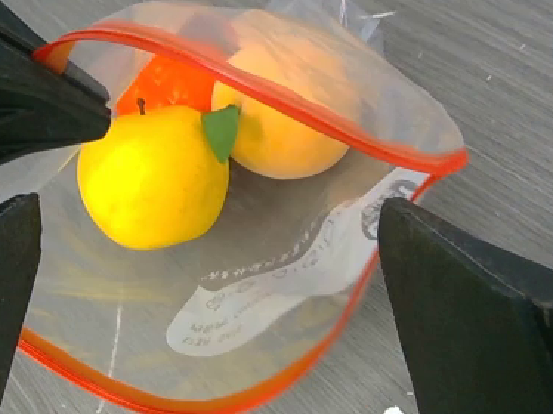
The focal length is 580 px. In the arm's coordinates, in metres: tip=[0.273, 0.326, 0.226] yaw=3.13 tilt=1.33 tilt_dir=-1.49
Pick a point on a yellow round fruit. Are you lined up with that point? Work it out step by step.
Yellow round fruit: pixel (153, 181)
Spot straight below the gripper: (340, 319)
Gap right in the image ≈ -0.068 m
Gap up in the image ≈ 0.054 m
Image right, in the arm's axes = (cos(yaw), sin(yaw)) = (cos(3.13), sin(3.13)) = (-1.000, 0.012)
Image up, in the arm's axes = (-sin(yaw), cos(yaw)) = (-0.012, -1.000)
Move = gap right · image right + gap up · image up = -0.068 · (-1.000, 0.012) + 0.054 · (-0.012, -1.000) = (0.067, -0.055) m
Target = tip + move = (0.273, 0.326) + (0.067, -0.055) = (0.340, 0.271) m
Length of the move = √(0.067² + (-0.055)²) = 0.087 m
Lined up (within 0.02 m)? 0.087 ≥ 0.02, so no
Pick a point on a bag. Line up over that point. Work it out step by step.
Bag: pixel (161, 351)
Spot straight below the gripper: (340, 319)
Gap right in the image ≈ -0.112 m
Gap up in the image ≈ -0.012 m
Image right, in the arm's axes = (cos(yaw), sin(yaw)) = (cos(3.13), sin(3.13)) = (-1.000, 0.012)
Image up, in the arm's axes = (-sin(yaw), cos(yaw)) = (-0.012, -1.000)
Move = gap right · image right + gap up · image up = -0.112 · (-1.000, 0.012) + (-0.012) · (-0.012, -1.000) = (0.112, 0.011) m
Target = tip + move = (0.273, 0.326) + (0.112, 0.011) = (0.385, 0.337) m
Length of the move = √(0.112² + 0.011²) = 0.113 m
Lined up before the move (within 0.02 m)? 0.113 ≥ 0.02, so no
